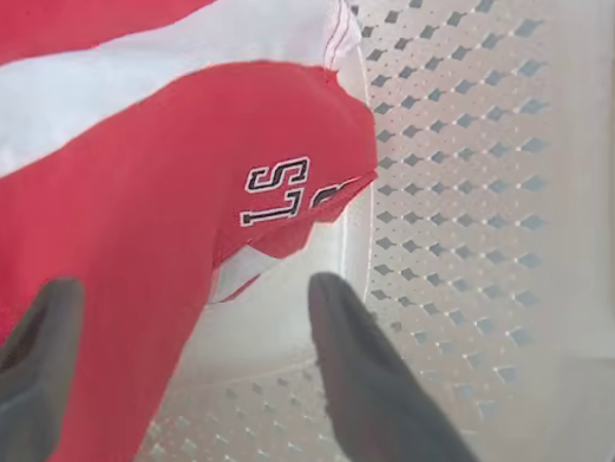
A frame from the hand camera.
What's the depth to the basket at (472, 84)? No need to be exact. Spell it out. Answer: Twenty-four centimetres
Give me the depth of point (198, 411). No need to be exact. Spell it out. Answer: Twenty-six centimetres
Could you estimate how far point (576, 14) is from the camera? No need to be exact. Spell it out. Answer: Twenty centimetres
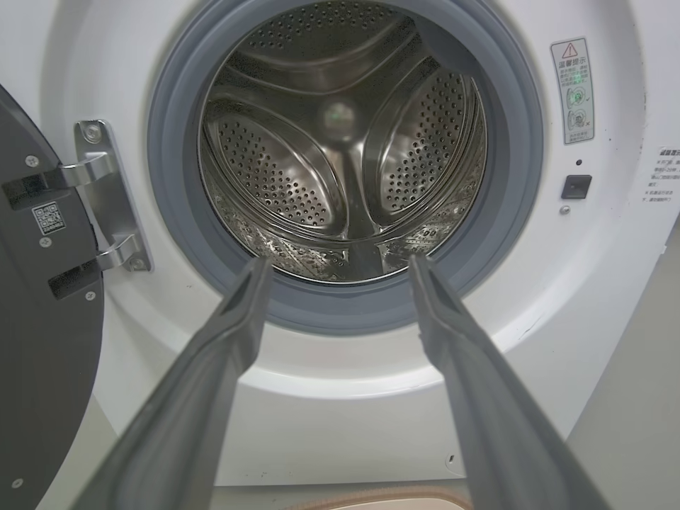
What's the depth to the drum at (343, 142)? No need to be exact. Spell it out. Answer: Sixty-six centimetres
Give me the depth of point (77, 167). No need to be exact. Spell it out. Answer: Twenty-six centimetres
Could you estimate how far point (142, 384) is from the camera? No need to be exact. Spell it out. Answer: Forty centimetres
